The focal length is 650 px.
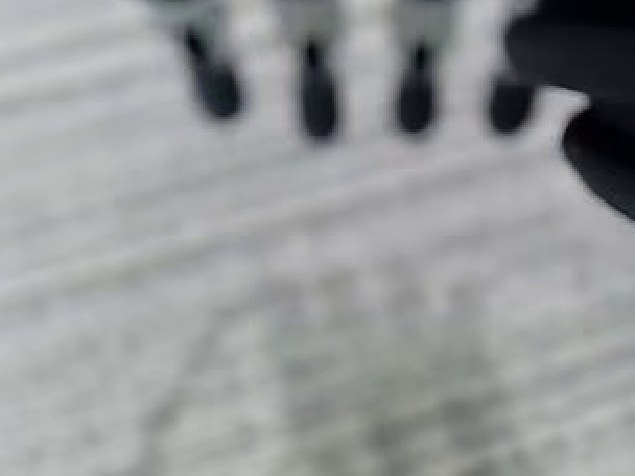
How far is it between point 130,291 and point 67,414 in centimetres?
5.0

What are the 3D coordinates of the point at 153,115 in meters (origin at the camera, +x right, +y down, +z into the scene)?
(-0.076, -0.057, 0.319)

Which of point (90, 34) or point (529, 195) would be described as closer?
point (529, 195)

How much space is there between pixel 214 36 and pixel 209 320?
123mm

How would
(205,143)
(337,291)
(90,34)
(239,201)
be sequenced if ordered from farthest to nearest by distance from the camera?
(90,34) → (205,143) → (239,201) → (337,291)

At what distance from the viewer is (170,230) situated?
27.9 centimetres

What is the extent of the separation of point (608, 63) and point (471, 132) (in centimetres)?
23.1

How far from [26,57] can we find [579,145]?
0.338 meters

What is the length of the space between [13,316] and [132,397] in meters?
0.062

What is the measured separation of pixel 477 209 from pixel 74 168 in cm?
17.9

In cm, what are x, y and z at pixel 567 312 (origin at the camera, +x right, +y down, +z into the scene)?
(9.3, 2.8, 23.3)

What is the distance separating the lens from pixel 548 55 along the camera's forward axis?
68 millimetres

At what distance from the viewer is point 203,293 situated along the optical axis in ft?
0.854

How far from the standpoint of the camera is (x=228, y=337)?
9.77 inches

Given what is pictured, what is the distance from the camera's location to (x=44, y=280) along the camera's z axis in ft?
0.899

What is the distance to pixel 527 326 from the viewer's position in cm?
23.2

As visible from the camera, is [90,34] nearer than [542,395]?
No

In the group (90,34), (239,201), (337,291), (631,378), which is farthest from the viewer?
(90,34)

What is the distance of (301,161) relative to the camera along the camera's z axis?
0.955 ft

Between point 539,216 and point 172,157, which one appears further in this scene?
point 172,157

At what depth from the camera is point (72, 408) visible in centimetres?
24.2

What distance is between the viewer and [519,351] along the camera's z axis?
0.746ft

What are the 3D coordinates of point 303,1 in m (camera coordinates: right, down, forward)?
(-0.003, -0.055, 0.153)
